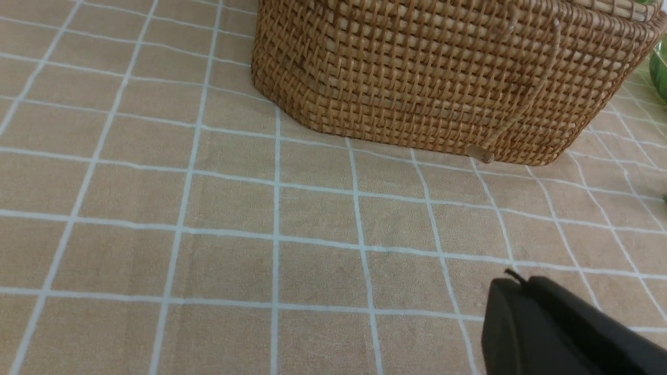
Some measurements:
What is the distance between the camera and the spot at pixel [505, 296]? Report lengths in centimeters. 10 cm
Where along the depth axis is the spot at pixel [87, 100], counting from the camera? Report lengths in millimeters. 286 mm
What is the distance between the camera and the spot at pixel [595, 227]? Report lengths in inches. 14 in
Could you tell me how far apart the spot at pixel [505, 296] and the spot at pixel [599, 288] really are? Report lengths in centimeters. 25 cm
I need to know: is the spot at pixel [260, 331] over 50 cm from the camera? no
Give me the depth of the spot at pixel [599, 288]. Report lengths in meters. 0.31 m
